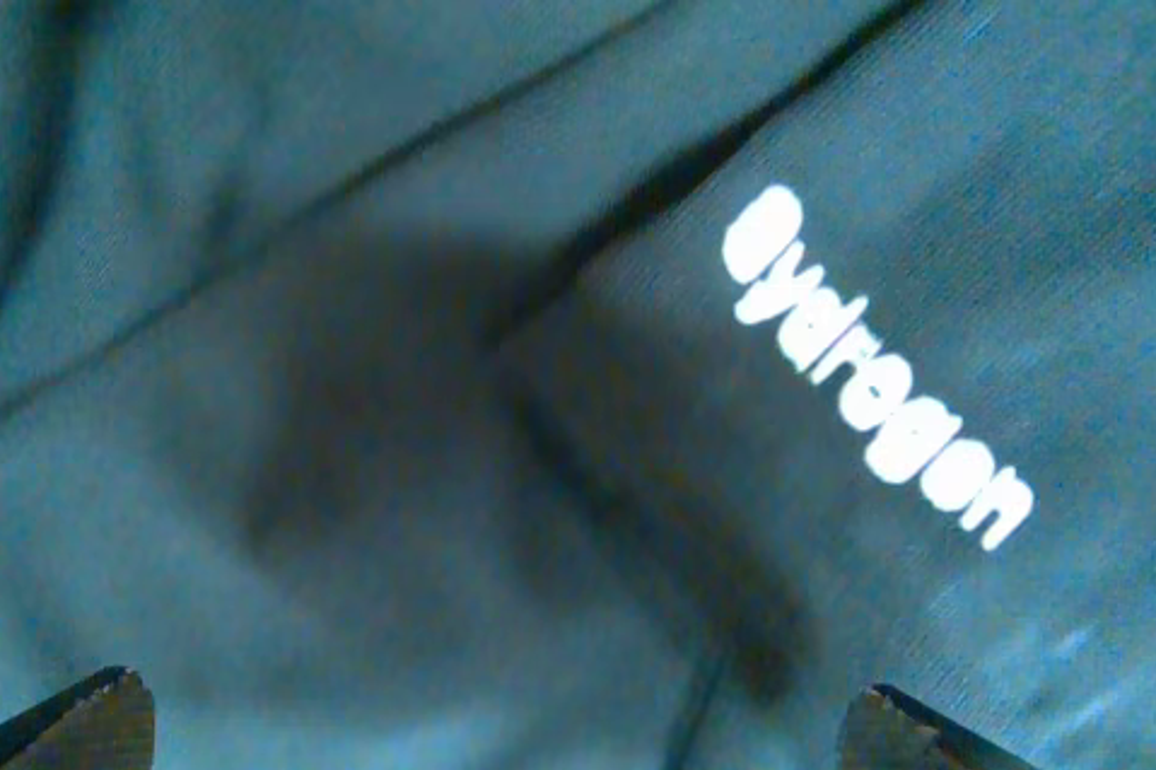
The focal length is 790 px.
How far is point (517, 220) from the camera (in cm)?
11.4
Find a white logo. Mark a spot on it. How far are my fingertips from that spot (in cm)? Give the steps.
Where the fingertips would meet: pixel (494, 714), depth ≈ 9.5 cm
White logo: pixel (828, 341), depth ≈ 11.8 cm
Forward = object depth - fingertip depth = 11.8 - 9.5 = 2.3 cm
Right of the fingertips ≈ 5.0 cm
Down from the fingertips ≈ -4.8 cm
Total distance = √(forward² + right² + down²) = √(2.3² + 5.0² + (-4.8)²) = 7.3 cm
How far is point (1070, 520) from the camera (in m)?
0.125
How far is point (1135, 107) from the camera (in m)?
0.109
